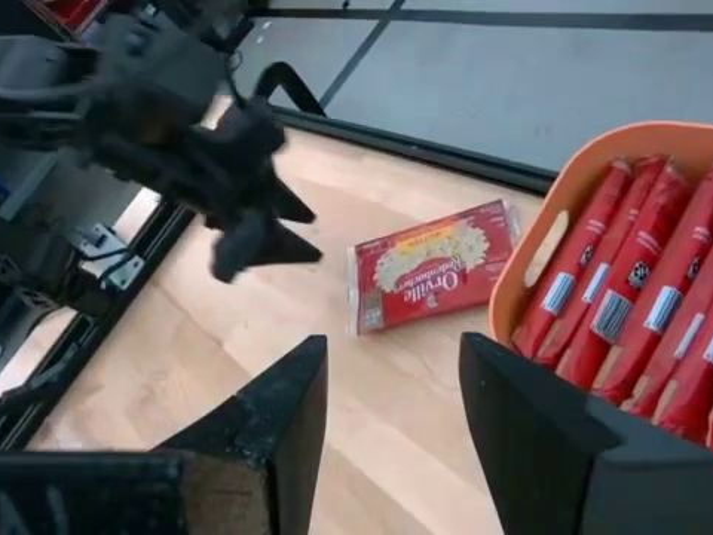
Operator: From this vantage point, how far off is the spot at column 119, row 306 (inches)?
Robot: Looks like 26.4 in.
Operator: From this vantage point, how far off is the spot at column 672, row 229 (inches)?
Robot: Looks like 11.6 in.
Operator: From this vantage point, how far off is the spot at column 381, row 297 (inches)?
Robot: Looks like 18.6 in.
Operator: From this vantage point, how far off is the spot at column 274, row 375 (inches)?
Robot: Looks like 3.2 in.
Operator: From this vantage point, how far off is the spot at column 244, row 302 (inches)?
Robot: Looks like 22.6 in.
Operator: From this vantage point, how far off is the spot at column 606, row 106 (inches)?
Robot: Looks like 57.0 in.
